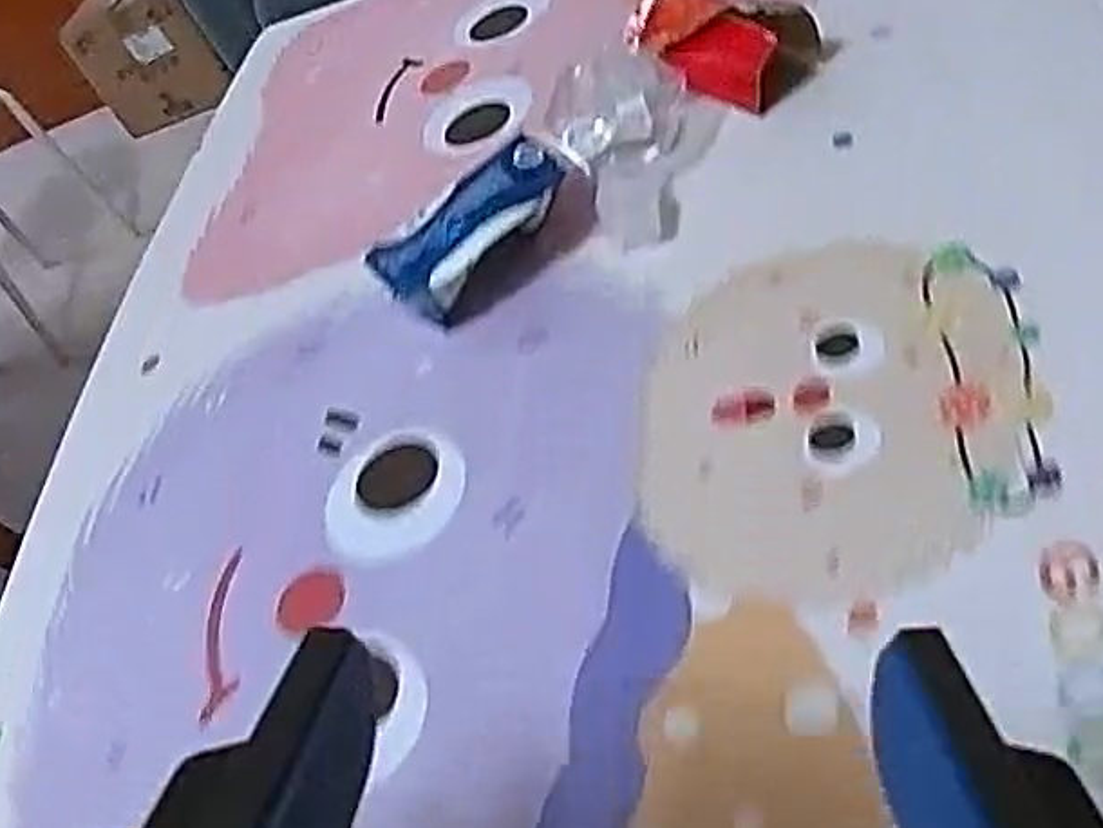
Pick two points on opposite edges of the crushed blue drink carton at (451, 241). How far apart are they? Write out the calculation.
Physical span ~ 10.0 cm
Edge pixels: (398, 298), (542, 145)
Span in pixels = sqrt((542 - 398)**2 + (298 - 145)**2) = 210 px
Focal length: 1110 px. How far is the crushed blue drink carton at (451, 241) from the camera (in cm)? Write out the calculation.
Depth = focal length * physical span / span in pixels = 1110 * 10.0 / 210 = 52.9 cm
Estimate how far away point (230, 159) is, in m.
0.713
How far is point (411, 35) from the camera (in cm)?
73.7
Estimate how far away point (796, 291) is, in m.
0.463
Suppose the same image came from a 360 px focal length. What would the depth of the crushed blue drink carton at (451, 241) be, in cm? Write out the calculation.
Depth = focal length * physical span / span in pixels = 360 * 10.0 / 210 = 17.1 cm
